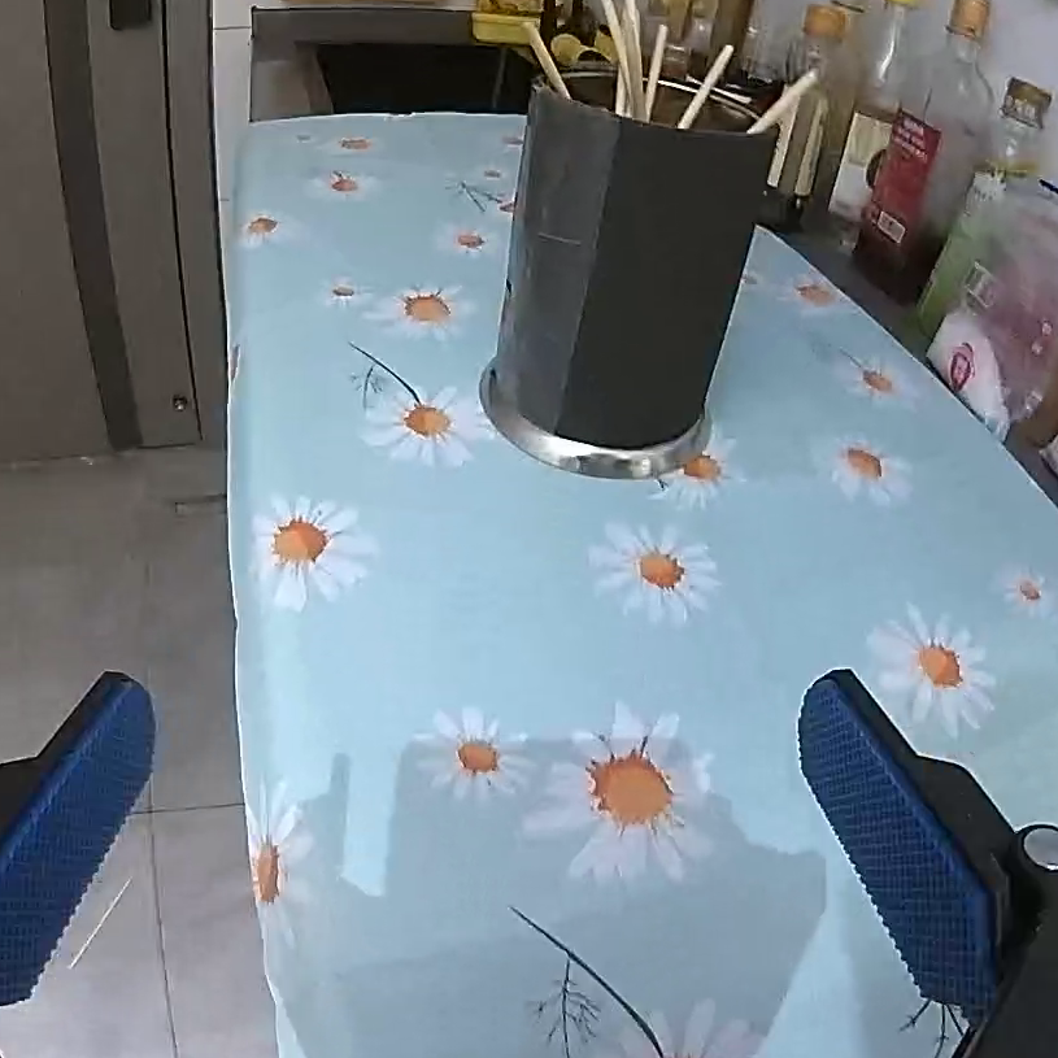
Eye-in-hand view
The real-world width of the dark cylindrical utensil holder is close to 10.0 centimetres.
